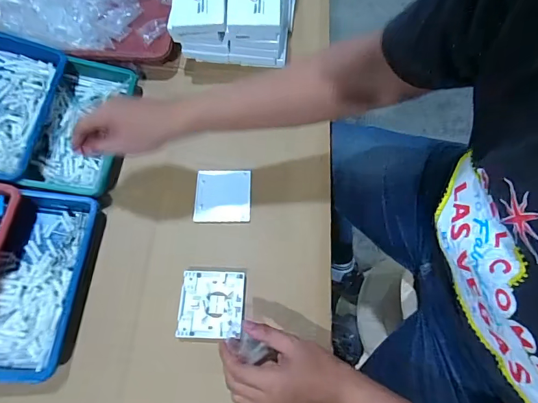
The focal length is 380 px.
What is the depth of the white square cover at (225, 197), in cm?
60.5
